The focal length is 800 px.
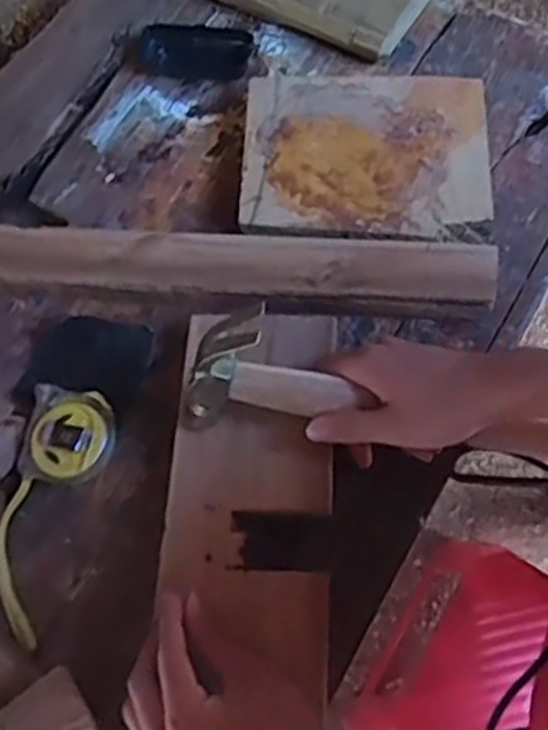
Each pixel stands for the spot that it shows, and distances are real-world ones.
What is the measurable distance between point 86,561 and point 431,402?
0.925ft

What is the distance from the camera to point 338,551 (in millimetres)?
637

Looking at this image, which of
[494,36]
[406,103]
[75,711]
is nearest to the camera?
[75,711]

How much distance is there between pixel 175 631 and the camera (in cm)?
52.4

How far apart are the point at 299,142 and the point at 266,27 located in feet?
0.56

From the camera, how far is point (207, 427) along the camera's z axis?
2.001ft

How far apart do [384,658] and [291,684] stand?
0.91 metres

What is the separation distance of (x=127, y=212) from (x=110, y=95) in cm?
13.6

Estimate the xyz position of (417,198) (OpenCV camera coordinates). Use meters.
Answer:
(0.120, -0.139, 0.651)

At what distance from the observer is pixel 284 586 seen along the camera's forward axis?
572mm

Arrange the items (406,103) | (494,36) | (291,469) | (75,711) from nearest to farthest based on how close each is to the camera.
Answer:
1. (75,711)
2. (291,469)
3. (406,103)
4. (494,36)

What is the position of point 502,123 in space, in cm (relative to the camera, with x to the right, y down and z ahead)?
(21.2, -22.3, 70.7)

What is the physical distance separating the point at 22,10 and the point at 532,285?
72.5 cm

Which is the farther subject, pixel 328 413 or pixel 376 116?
pixel 376 116

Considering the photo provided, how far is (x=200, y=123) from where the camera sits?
29.30 inches

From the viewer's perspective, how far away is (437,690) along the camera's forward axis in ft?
3.20

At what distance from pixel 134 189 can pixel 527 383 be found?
1.311 feet

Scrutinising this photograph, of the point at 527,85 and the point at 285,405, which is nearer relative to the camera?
the point at 285,405

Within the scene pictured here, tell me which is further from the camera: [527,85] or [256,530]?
[527,85]

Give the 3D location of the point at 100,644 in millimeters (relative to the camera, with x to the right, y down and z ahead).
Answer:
(-119, 191, 611)

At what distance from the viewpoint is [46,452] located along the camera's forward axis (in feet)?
2.07

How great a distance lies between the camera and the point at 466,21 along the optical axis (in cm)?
75.2

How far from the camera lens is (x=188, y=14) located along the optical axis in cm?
76.9
